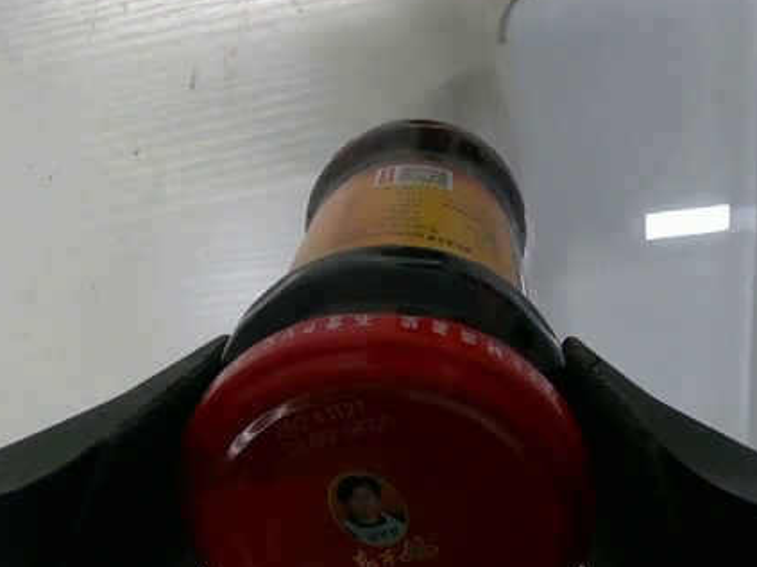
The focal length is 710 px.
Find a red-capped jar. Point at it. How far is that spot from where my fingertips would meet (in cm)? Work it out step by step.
Where the fingertips would meet: at (395, 346), depth ≈ 14.9 cm
Red-capped jar: at (385, 489), depth ≈ 10.4 cm
Ahead = object depth − fingertip depth = 10.4 − 14.9 = -4.5 cm
Right of the fingertips ≈ 0.0 cm
Down from the fingertips ≈ 1.6 cm
Straight-line distance = √(ahead² + right² + down²) = √((-4.5)² + 0.0² + 1.6²) = 4.8 cm
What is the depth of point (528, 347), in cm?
11.4
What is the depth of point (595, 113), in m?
0.274
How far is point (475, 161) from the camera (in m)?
0.188
